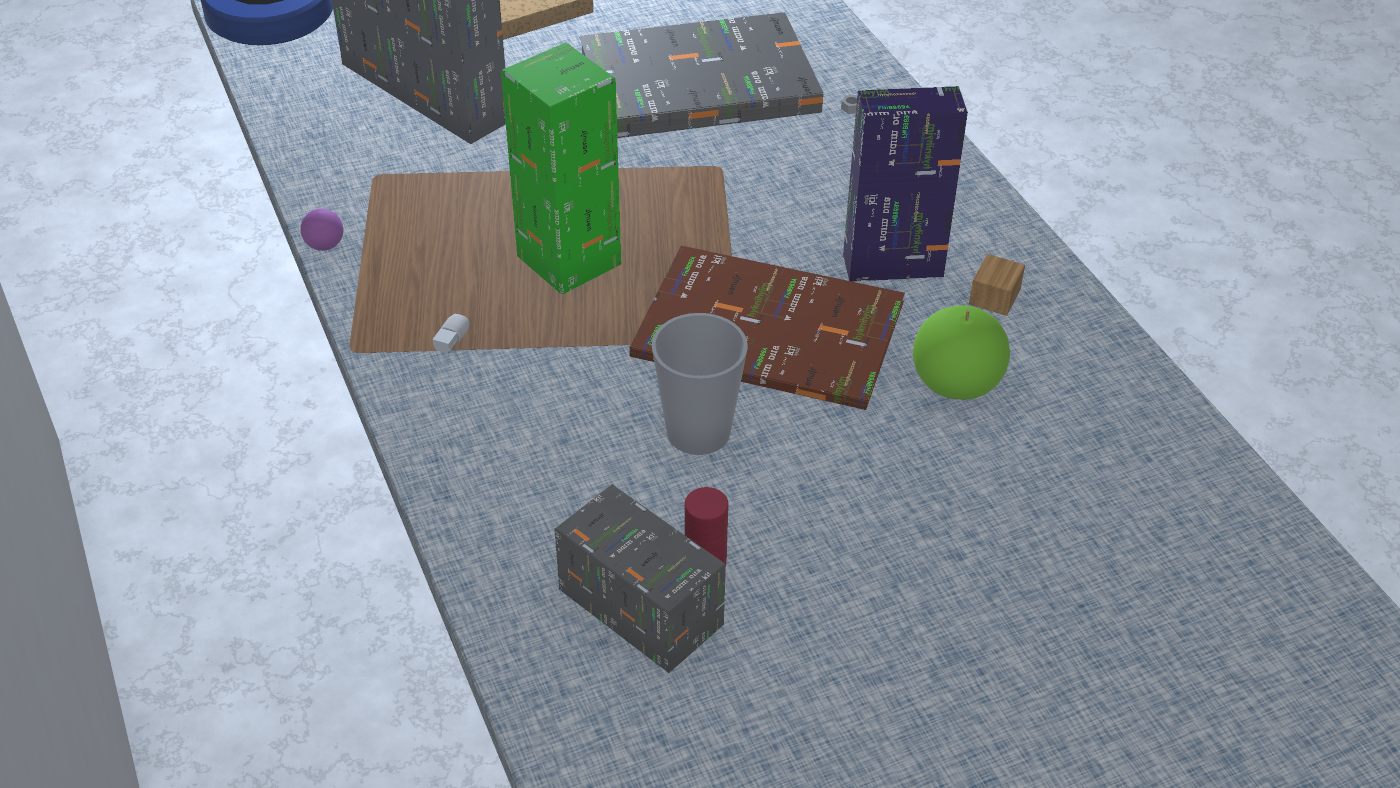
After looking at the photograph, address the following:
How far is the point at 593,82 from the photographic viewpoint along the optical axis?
4.729 feet

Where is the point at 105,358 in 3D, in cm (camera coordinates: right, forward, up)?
(-84.7, 240.5, 5.1)

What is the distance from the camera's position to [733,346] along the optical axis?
139.6 centimetres

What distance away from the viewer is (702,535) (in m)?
1.29

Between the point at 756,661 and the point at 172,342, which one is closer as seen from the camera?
the point at 756,661

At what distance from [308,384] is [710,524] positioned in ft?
4.03

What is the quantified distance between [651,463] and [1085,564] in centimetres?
36.3

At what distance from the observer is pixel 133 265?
2549 mm

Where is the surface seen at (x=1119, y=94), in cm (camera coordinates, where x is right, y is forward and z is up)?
(71.9, 289.2, 51.3)

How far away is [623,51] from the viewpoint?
71.13 inches

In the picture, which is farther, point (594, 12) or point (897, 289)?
point (594, 12)

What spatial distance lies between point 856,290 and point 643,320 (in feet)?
0.66

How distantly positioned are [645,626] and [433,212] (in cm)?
57.6

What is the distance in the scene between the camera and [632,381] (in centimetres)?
148.4

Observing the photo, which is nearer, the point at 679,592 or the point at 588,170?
the point at 679,592

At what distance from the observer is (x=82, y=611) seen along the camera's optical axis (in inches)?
73.03

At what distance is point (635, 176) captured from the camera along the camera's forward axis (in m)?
1.69
